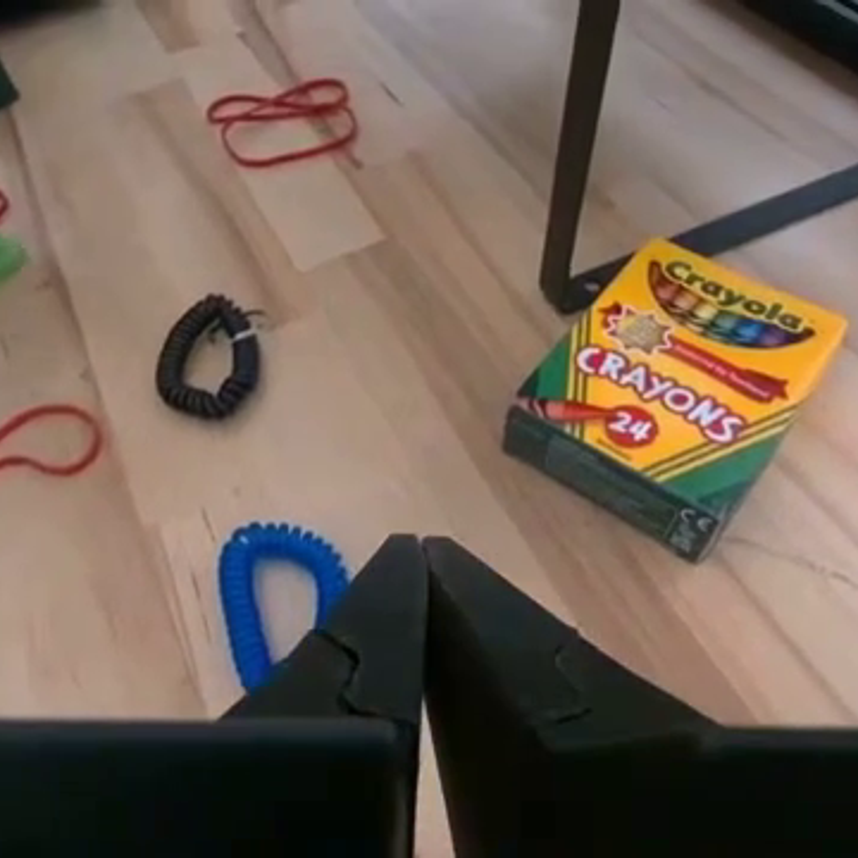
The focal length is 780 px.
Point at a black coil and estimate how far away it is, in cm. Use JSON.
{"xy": [213, 406], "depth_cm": 28.1}
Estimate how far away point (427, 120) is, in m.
0.382
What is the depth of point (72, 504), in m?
0.269
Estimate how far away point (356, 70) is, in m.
0.413
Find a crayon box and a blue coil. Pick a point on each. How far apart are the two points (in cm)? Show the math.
Crayon box: at (658, 403), depth ≈ 23.9 cm
Blue coil: at (260, 539), depth ≈ 24.8 cm
Gap in the image plane ≈ 13.2 cm
Depth gap = 24.8 - 23.9 = 0.9 cm
Straight-line distance = sqrt(gap in the image plane^2 + depth gap^2) = sqrt(13.2^2 + 0.9^2) = 13.2 cm
